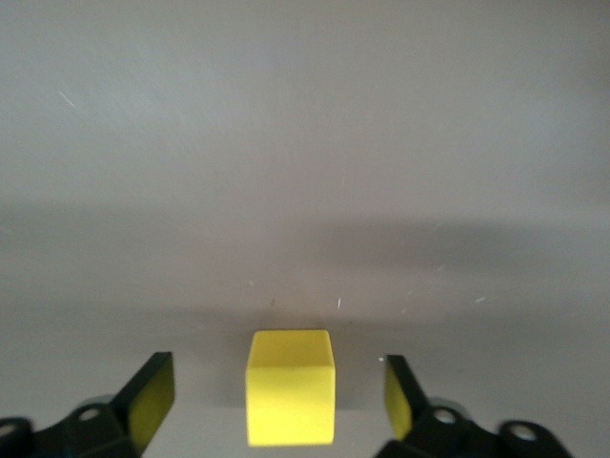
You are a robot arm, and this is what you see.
Calculate the distance from the block seen at (291, 386) to point (121, 159). Roughly is fine.
0.17 m
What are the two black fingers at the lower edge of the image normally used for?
Gripping and holding objects.
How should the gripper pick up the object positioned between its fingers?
Centre the fingers around it and close them evenly on its opposite sides before lifting.
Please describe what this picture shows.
A yellow block rests on a plain grey surface between the two black fingers of a gripper, which have yellow inner faces.
Please report the distance between the lens and the block seen at (291, 386). Roughly is fine.
0.20 m
